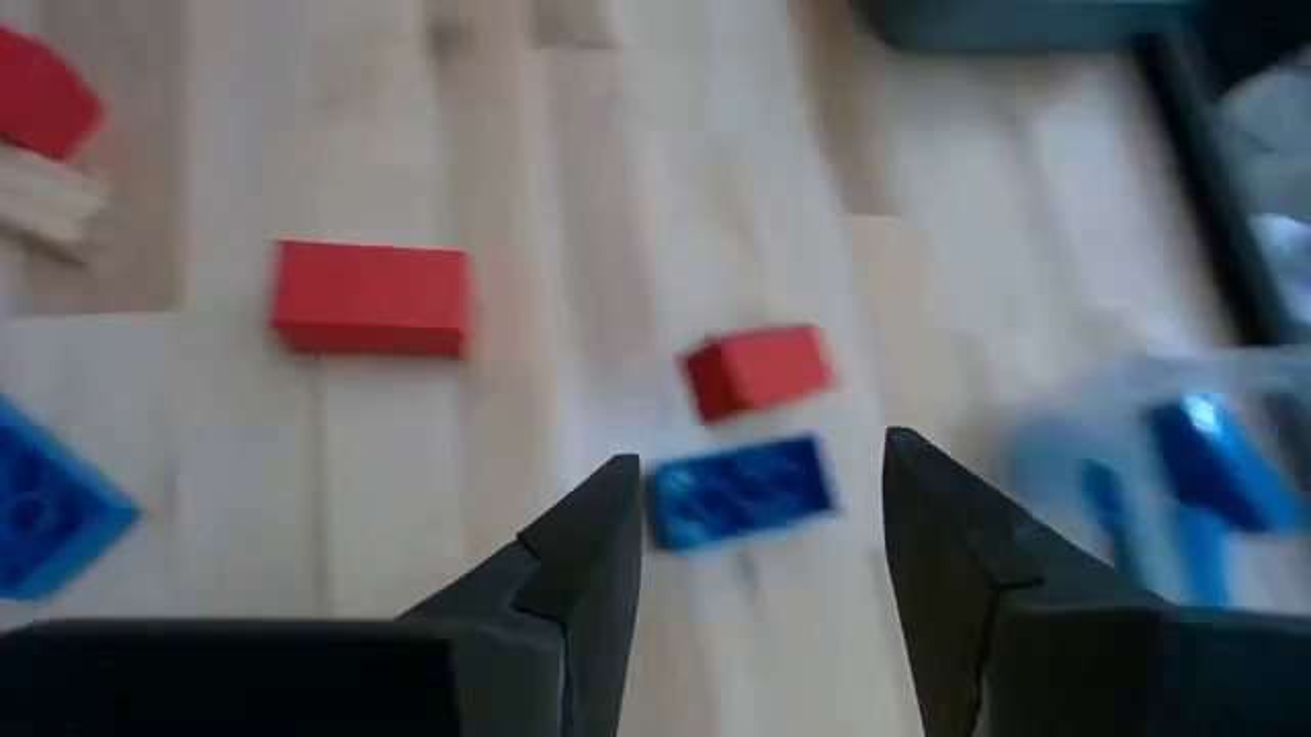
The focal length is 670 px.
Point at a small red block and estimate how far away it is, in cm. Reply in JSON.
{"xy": [52, 111], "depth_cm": 21.6}
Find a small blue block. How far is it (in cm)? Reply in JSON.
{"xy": [748, 490], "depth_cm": 23.9}
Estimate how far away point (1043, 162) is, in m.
0.351
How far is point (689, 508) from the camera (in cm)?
23.1
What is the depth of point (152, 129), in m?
0.239
